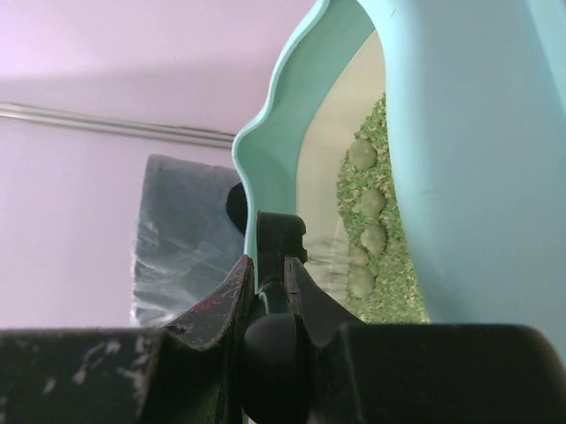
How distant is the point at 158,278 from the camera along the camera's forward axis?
38.3 centimetres

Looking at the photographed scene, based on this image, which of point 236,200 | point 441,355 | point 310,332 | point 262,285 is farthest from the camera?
point 236,200

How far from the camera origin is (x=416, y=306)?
0.319 metres

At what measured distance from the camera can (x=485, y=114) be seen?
13.0cm

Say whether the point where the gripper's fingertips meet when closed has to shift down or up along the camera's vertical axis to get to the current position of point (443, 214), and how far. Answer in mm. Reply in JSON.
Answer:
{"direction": "up", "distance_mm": 20}

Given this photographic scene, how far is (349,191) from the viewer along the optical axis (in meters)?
0.428

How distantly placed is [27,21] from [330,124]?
1.836 ft

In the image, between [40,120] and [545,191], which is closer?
[545,191]

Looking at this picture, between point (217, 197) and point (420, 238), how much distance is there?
1.117ft

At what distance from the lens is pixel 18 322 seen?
69.5 centimetres

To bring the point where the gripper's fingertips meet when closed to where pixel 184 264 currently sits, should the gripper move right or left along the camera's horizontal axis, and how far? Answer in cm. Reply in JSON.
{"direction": "left", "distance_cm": 10.7}

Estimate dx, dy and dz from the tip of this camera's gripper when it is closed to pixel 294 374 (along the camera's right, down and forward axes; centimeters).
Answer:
(0.6, 1.5, -7.3)

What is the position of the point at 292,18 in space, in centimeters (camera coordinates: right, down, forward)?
(1.6, -33.5, 58.5)

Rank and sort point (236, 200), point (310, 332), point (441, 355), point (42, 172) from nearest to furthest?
point (441, 355), point (310, 332), point (236, 200), point (42, 172)

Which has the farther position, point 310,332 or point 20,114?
point 20,114

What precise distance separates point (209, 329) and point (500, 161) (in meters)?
0.117

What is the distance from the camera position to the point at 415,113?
0.430 feet

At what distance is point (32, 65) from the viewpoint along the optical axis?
0.677 m

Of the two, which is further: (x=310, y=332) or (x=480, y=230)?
(x=480, y=230)

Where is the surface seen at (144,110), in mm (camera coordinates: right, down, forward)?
(-333, -251, 830)

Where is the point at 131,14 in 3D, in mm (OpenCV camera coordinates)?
(-253, -334, 571)

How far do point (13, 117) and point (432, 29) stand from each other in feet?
3.142

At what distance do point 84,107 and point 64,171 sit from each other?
0.522 feet

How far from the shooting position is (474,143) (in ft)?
0.413

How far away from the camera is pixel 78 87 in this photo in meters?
0.740

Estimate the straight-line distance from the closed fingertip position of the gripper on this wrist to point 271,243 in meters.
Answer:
0.032

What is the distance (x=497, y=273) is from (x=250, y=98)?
75.6 centimetres
